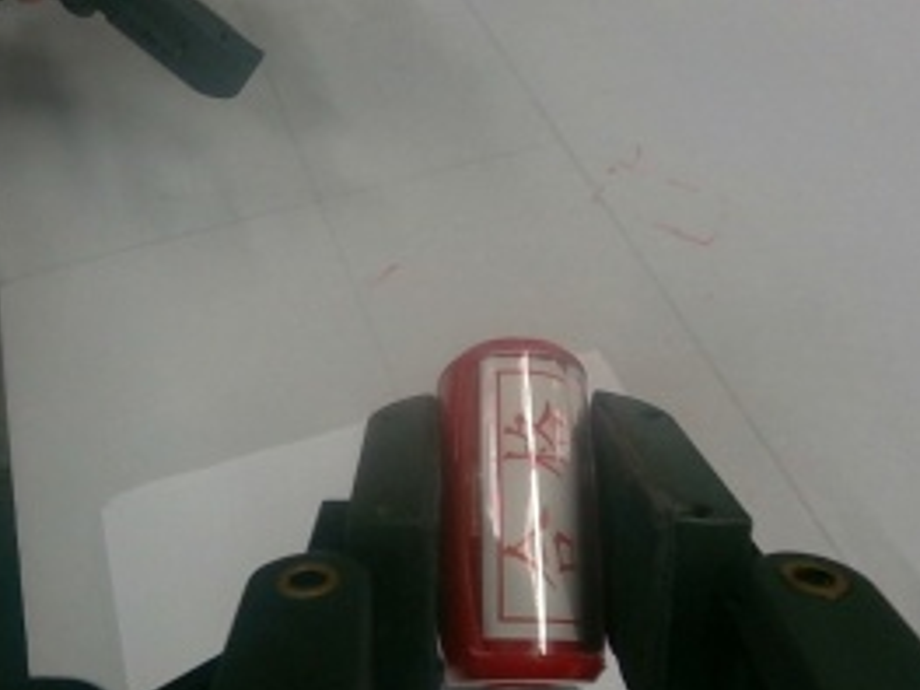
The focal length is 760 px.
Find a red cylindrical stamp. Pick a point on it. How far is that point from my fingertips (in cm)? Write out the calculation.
Where the fingertips would meet: at (506, 460), depth ≈ 11.2 cm
Red cylindrical stamp: at (522, 614), depth ≈ 8.7 cm
Forward = object depth − fingertip depth = 8.7 − 11.2 = -2.5 cm
Right of the fingertips ≈ 0.0 cm
Down from the fingertips ≈ 1.6 cm
Total distance = √(forward² + right² + down²) = √((-2.5)² + 0.0² + 1.6²) = 3.0 cm
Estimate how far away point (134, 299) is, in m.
0.237
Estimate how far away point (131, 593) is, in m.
0.187
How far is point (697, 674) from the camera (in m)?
0.076
